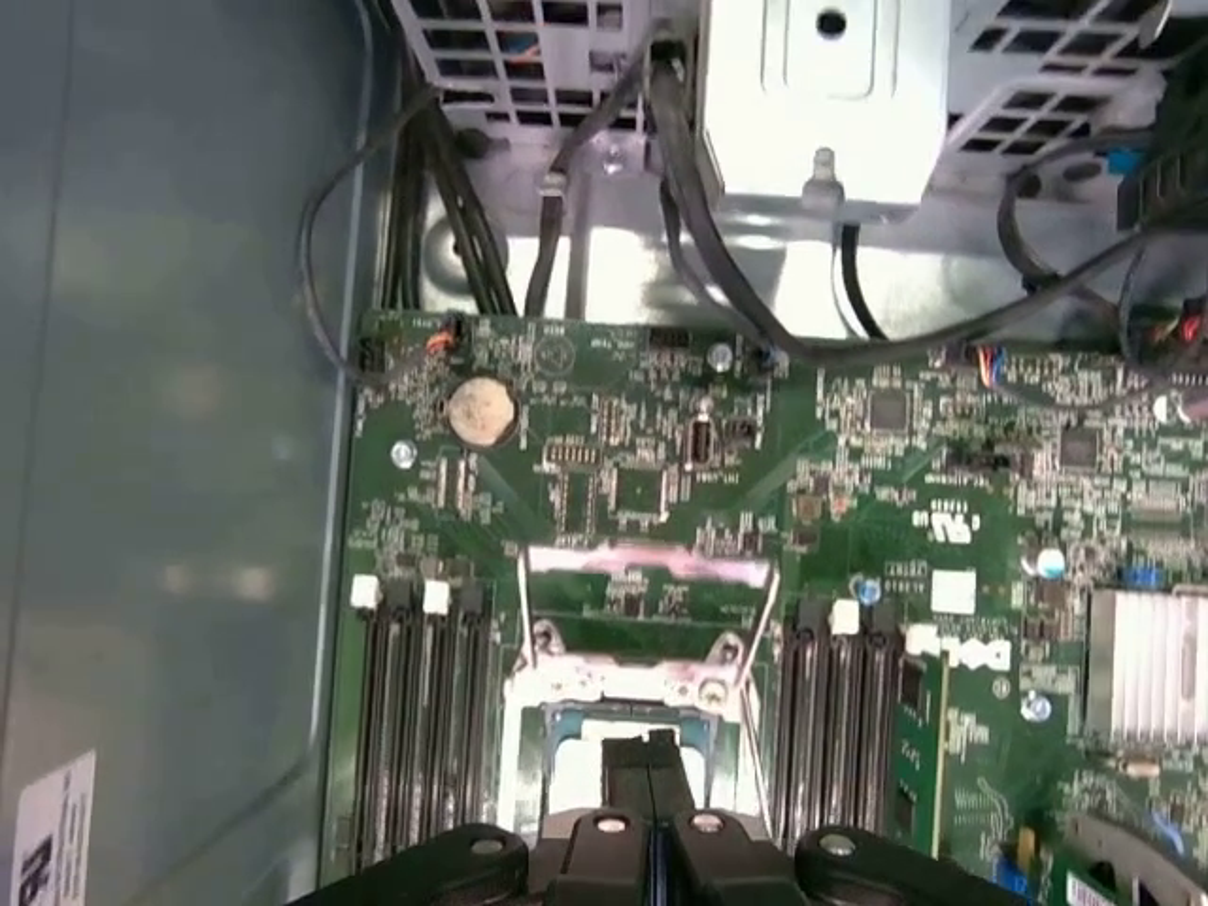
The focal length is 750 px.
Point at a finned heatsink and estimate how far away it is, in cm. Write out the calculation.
Position in the image: (1146, 671)
Opposite edges: (1146, 742), (1151, 593)
Size in the image = √((1151 − 1146)² + (742 − 593)²) = 149 px
True size ≈ 4.3 cm
Depth = focal length × true size ÷ size in the image = 750 × 4.3 ÷ 149 = 21.6 cm
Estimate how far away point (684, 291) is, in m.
0.24
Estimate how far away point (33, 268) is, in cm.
10.5
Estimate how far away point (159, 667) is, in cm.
14.2
